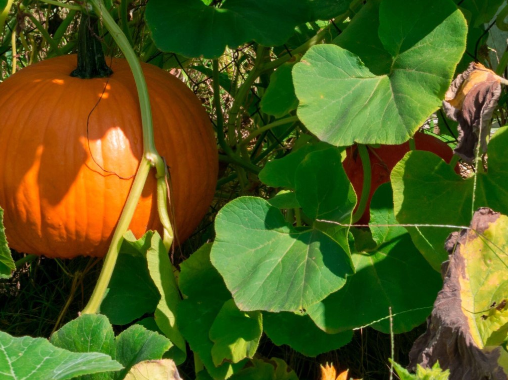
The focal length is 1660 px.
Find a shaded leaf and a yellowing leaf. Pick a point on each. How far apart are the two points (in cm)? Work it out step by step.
Shaded leaf: at (382, 66), depth ≈ 167.9 cm
Yellowing leaf: at (477, 307), depth ≈ 153.7 cm
Offset across the image ≈ 24.0 cm
Depth offset = 167.9 - 153.7 = 14.2 cm
Total distance = √(offset across the image² + depth offset²) = √(24.0² + 14.2²) = 27.9 cm
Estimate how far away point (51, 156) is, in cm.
188.2
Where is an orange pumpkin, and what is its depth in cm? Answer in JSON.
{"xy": [89, 154], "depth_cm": 187.9}
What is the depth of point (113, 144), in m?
1.882
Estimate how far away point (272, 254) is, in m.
1.683
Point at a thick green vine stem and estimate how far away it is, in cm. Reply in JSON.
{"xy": [134, 67], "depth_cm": 182.2}
